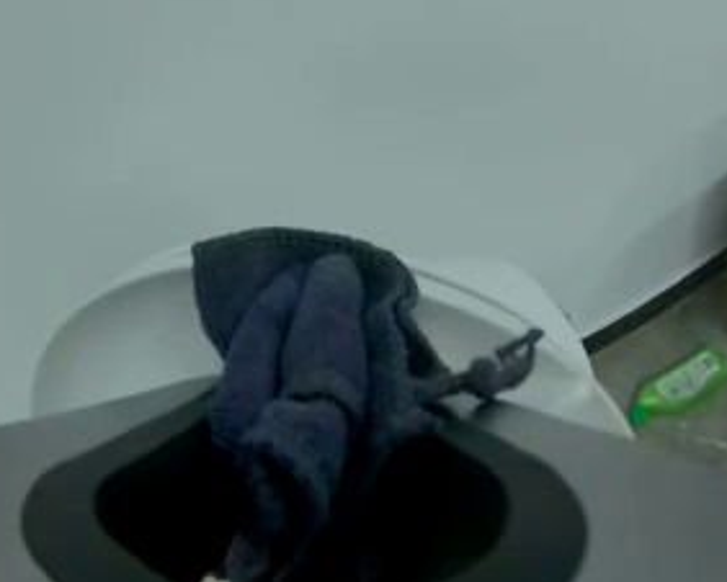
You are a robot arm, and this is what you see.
[request] Camera distance of the dark blue terry cloth seen at (308, 390)?
[reply] about 8.8 cm
[request] What depth would a depth sensor at the camera report for point (369, 323)?
[reply] about 10.6 cm
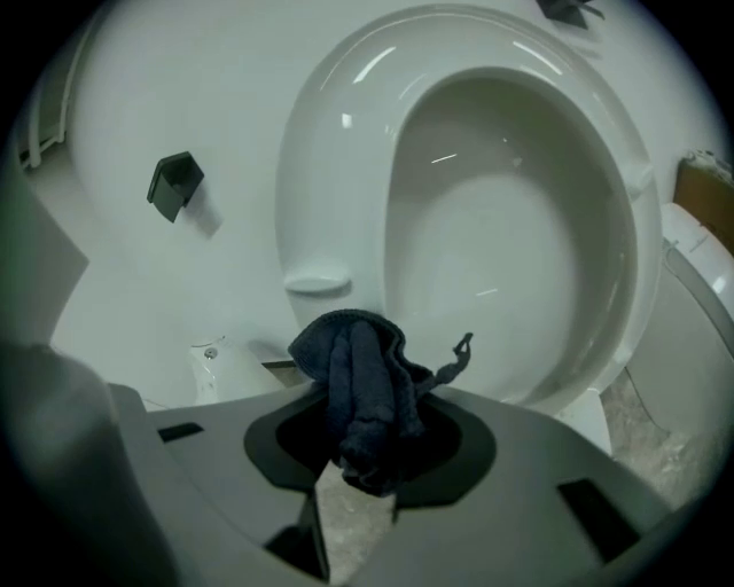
[request] Camera distance of the dark cloth seen at (365, 389)?
[reply] about 7.8 cm
[request] What depth would a depth sensor at the camera report for point (271, 213)?
[reply] about 40.3 cm
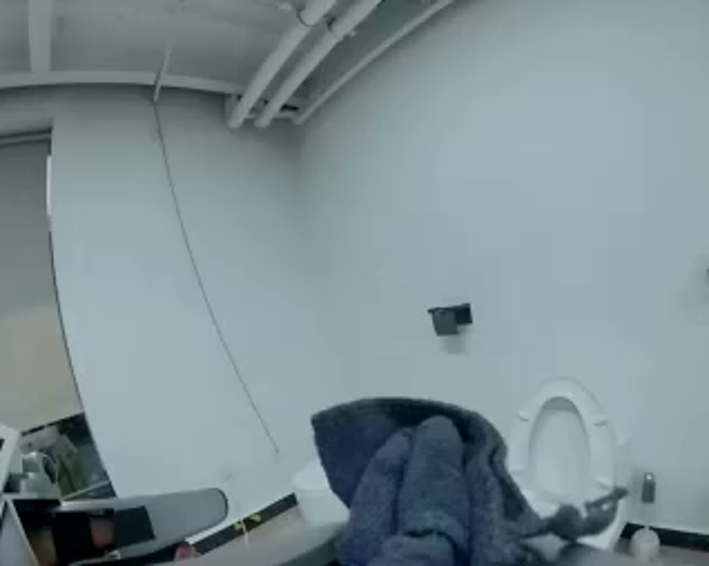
[request] Camera distance of the crumpled dark blue terry cloth seen at (418, 547)?
[reply] about 6.2 cm
[request] What depth would a depth sensor at the camera report for point (525, 59)?
[reply] about 119.8 cm
